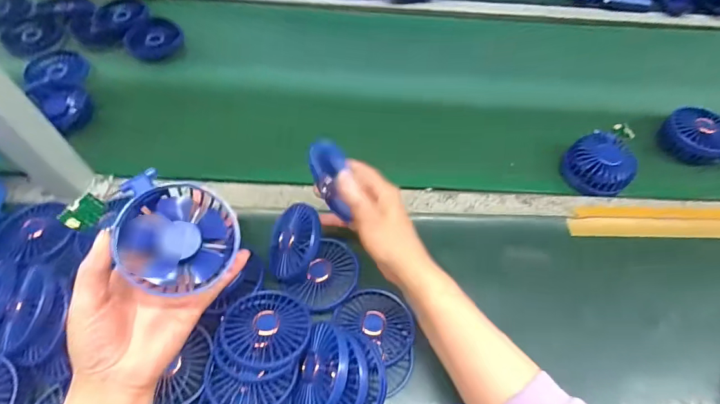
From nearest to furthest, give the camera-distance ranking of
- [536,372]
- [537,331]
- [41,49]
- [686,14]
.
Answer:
[536,372], [537,331], [41,49], [686,14]

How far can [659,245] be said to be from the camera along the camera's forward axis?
511mm

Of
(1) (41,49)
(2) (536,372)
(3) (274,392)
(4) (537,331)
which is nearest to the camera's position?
(2) (536,372)

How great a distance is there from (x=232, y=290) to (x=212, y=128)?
377 mm

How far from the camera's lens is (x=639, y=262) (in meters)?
0.51

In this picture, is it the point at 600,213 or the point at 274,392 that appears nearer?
the point at 274,392

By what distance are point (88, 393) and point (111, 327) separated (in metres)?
0.05

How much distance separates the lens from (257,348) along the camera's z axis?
39.5 cm

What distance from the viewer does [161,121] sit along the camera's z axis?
66.6cm

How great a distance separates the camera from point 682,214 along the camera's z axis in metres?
0.53

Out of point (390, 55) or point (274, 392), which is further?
point (390, 55)

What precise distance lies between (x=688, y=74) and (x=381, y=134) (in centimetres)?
55.8

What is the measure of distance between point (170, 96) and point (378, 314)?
19.34 inches

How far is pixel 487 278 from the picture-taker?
0.52 m

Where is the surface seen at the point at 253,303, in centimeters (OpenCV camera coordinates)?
(-11.3, 10.7, 43.2)

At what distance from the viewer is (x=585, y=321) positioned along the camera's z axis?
49.2 centimetres

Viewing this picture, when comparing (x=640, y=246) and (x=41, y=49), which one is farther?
(x=41, y=49)

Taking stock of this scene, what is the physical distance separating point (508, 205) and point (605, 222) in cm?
11.9

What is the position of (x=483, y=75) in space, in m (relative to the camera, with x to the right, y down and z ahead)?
(0.224, -0.230, 0.742)

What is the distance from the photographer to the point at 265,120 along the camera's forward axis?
75.9 centimetres

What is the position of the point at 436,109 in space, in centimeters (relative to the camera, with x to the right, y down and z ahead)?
(14.7, -17.6, 78.0)

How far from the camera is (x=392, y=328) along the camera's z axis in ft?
1.45

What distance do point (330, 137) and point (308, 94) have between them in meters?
0.09
